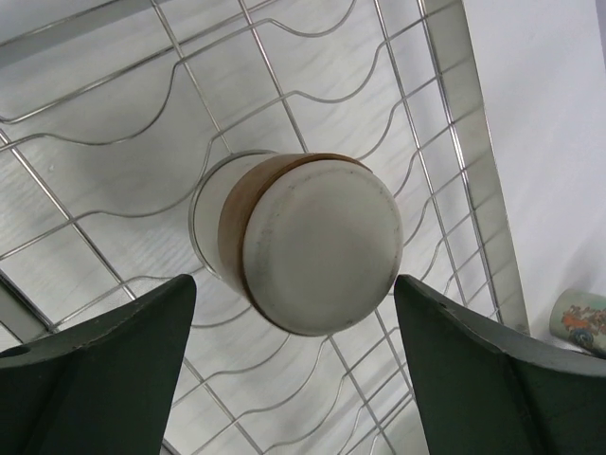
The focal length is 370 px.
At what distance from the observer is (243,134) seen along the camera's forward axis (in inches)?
7.82

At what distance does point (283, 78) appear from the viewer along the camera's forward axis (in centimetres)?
20.4

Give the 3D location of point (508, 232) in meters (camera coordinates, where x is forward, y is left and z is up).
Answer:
(0.297, -0.166, -0.002)

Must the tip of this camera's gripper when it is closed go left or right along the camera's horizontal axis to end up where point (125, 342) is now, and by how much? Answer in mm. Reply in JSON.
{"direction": "left", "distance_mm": 39}

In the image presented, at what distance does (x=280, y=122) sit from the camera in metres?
0.208

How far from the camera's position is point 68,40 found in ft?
0.501

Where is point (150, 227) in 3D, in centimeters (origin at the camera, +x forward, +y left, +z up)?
(18.4, 7.6, 0.1)

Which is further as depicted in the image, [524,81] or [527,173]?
[527,173]

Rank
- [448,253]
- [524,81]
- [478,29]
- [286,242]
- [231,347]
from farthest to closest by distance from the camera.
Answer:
[524,81] > [478,29] > [448,253] > [231,347] > [286,242]

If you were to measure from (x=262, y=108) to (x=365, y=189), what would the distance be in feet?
0.325

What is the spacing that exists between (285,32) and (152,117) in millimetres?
84

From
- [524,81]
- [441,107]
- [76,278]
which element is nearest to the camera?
[76,278]

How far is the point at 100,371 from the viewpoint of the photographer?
7.8 cm

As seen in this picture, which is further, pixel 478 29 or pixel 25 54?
pixel 478 29

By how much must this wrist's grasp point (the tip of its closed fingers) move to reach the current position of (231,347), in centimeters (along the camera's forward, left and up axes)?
(7.4, 3.9, -5.0)

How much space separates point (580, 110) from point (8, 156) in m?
0.561

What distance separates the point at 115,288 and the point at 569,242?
1.826ft

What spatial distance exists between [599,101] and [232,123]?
0.507m

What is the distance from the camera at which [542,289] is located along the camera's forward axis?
1.600 feet

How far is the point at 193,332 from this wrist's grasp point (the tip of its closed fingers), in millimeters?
94

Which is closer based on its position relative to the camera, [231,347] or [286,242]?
[286,242]

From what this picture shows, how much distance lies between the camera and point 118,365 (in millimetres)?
86

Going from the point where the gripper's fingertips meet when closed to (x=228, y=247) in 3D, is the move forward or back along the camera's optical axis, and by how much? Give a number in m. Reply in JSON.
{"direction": "back", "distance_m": 0.023}

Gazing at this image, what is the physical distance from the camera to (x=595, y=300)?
49.1 cm

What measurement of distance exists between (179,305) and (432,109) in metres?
0.219

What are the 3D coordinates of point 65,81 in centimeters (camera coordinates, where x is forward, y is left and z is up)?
(15.6, 10.1, 6.3)

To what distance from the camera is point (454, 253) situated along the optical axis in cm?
30.6
